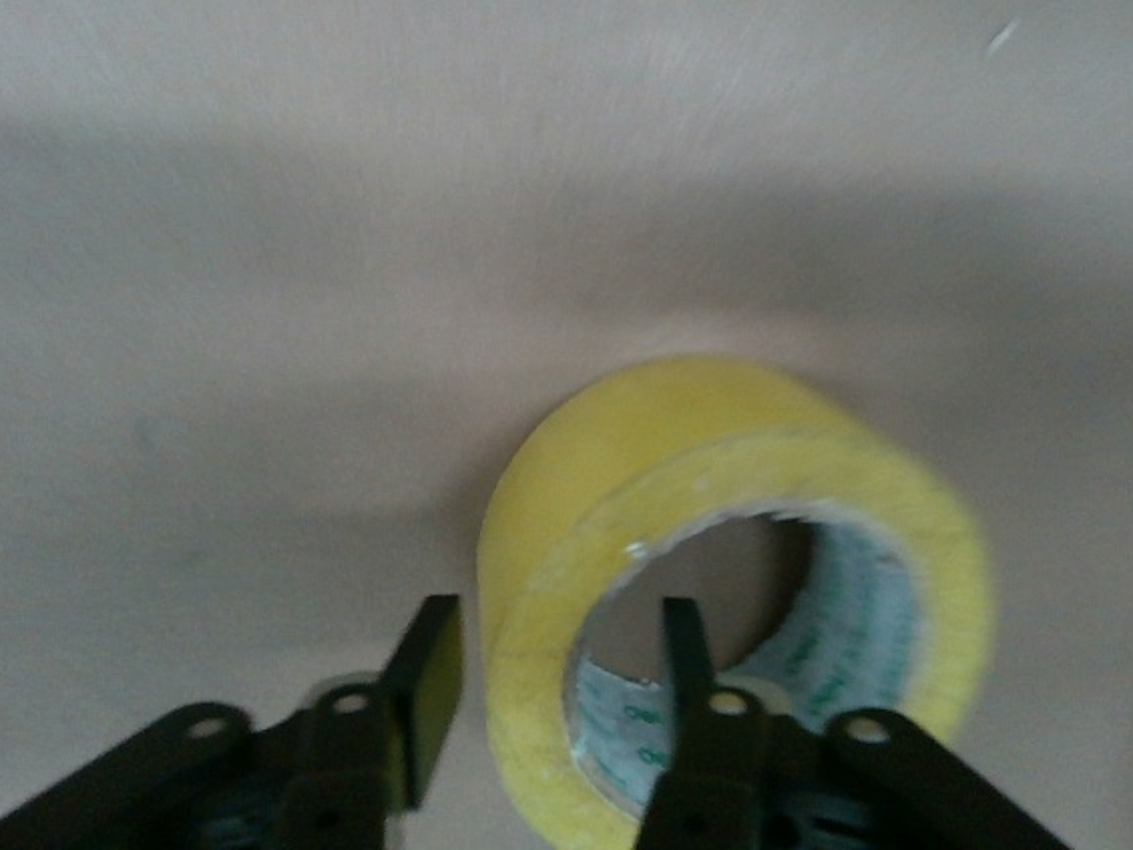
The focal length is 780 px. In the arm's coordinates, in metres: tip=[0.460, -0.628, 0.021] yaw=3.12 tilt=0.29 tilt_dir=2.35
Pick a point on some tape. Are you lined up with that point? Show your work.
Tape: at (677, 447)
Spot straight below the gripper: (558, 670)
Offset right in the image ≈ 0.021 m
Offset up in the image ≈ 0.055 m
Image right, in the arm's axes = (cos(yaw), sin(yaw)) = (cos(3.12), sin(3.12)) = (-1.000, 0.022)
Image up, in the arm's axes = (-sin(yaw), cos(yaw)) = (-0.022, -1.000)
Move = offset right × image right + offset up × image up = 0.021 × (-1.000, 0.022) + 0.055 × (-0.022, -1.000) = (-0.022, -0.055) m
Goal = tip + move = (0.460, -0.628) + (-0.022, -0.055) = (0.438, -0.683) m
Distance to move = √((-0.022)² + (-0.055)²) = 0.059 m
Lined up (within 0.02 m)? 0.059 ≥ 0.02, so no
